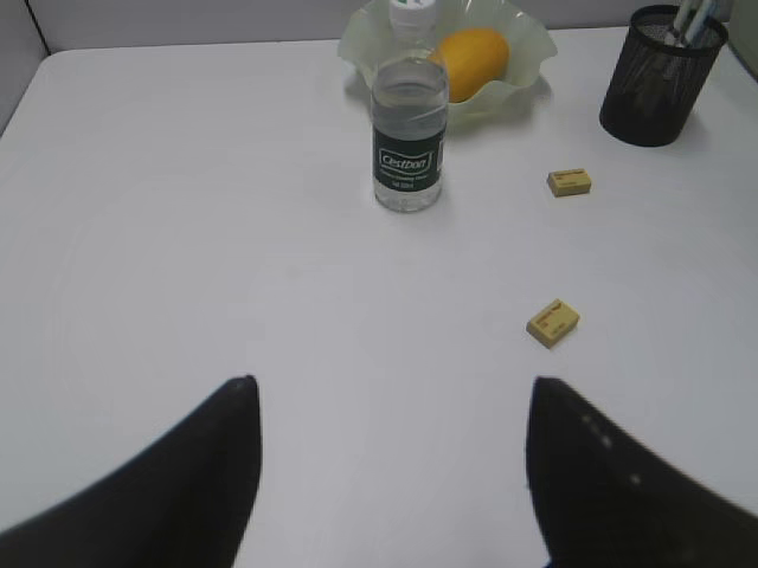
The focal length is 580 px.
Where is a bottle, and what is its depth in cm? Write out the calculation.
Position in the image: (409, 91)
Edges: (372, 105), (447, 105)
Apparent size = 447 − 372 = 75 px
True size ≈ 5.4 cm
Depth = focal length × true size / apparent size = 580 × 5.4 / 75 = 41.8 cm
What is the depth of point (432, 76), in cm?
40.6
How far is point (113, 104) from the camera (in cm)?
59.2
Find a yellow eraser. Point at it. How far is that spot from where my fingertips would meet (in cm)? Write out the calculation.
Where the fingertips would meet: at (392, 421), depth ≈ 12.0 cm
Yellow eraser: at (557, 320), depth ≈ 39.5 cm
Ahead = object depth − fingertip depth = 39.5 − 12.0 = 27.5 cm
Right of the fingertips ≈ 11.6 cm
Down from the fingertips ≈ 0.5 cm
Straight-line distance = √(ahead² + right² + down²) = √(27.5² + 11.6² + 0.5²) = 29.9 cm
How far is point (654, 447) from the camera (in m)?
0.346
